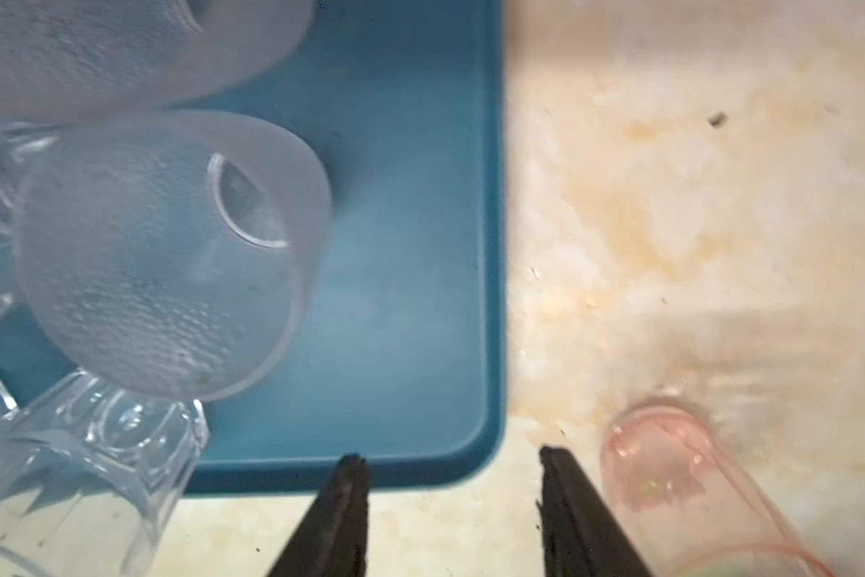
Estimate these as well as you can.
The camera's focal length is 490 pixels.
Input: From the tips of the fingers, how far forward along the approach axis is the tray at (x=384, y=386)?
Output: 11.1 cm.
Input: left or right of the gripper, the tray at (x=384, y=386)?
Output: Left.
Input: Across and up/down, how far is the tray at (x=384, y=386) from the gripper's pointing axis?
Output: Left 3.1 cm / down 8.1 cm.
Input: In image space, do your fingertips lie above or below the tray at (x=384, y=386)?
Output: Below.
